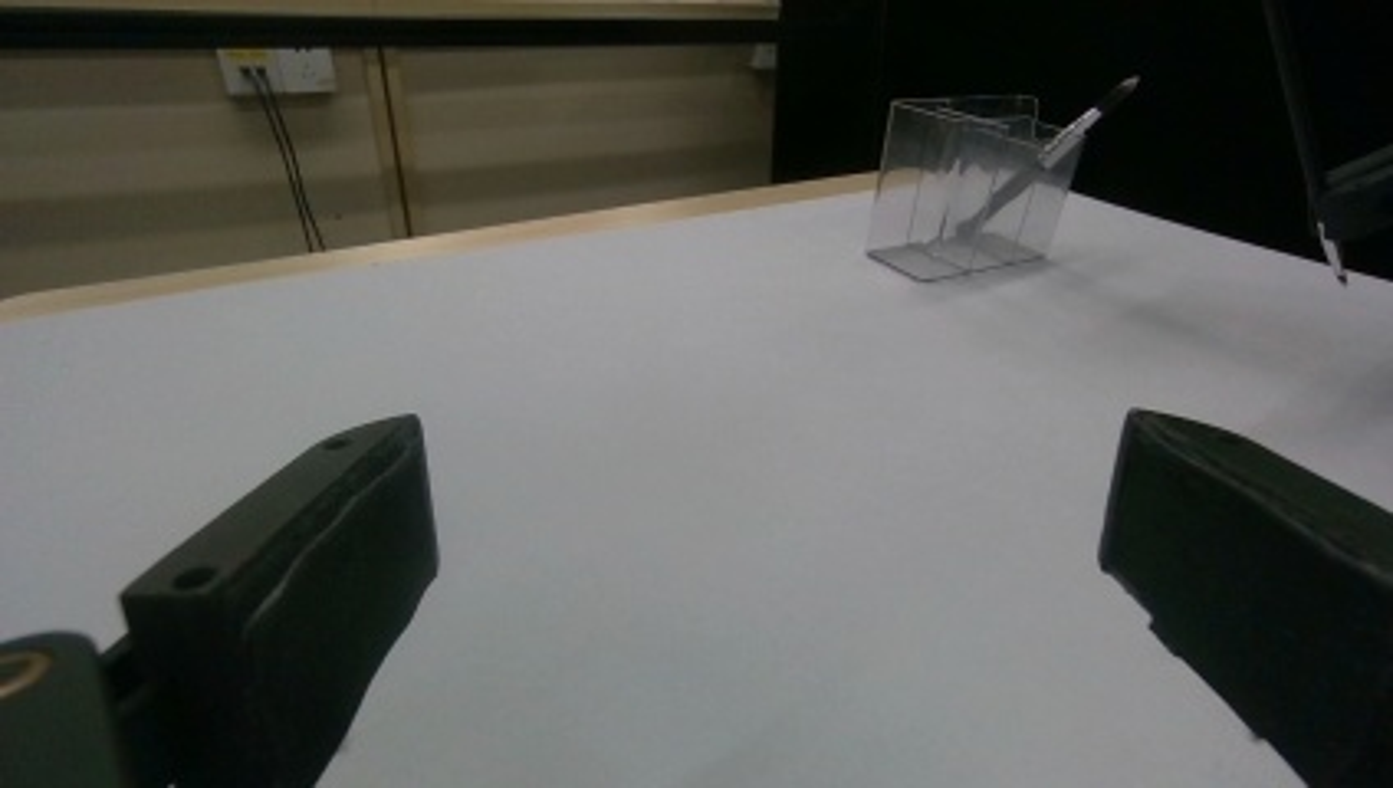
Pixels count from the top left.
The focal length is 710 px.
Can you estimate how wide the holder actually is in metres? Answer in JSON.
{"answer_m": 0.128}
